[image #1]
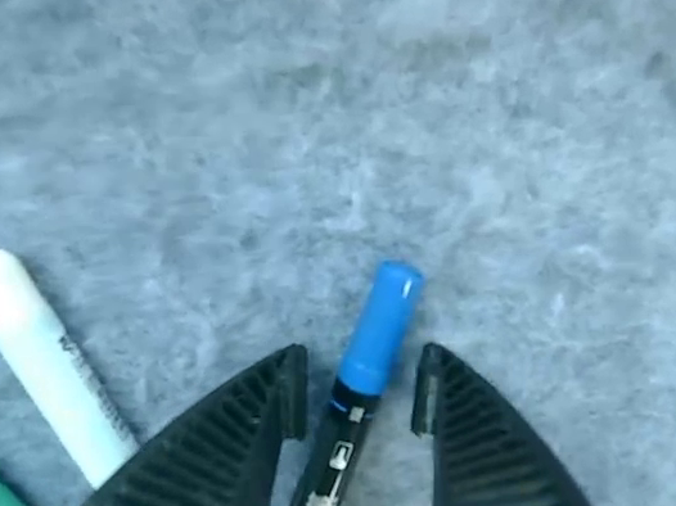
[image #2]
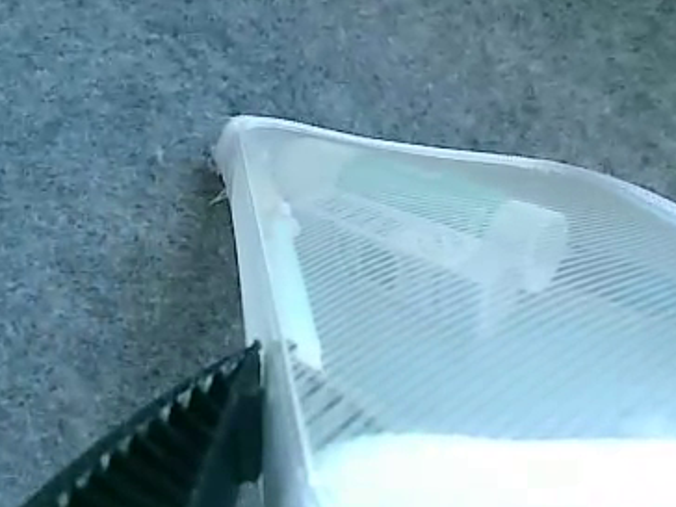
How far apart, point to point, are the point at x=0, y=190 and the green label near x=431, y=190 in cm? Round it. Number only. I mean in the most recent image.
14
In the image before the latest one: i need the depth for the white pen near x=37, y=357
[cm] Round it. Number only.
12
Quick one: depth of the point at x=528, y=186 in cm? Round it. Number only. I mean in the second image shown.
28
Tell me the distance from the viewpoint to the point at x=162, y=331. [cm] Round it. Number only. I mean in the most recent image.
26
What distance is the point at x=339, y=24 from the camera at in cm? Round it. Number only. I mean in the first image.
10
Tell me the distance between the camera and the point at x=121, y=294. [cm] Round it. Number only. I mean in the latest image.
26
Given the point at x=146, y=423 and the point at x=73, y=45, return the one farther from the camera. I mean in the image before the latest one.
point at x=146, y=423
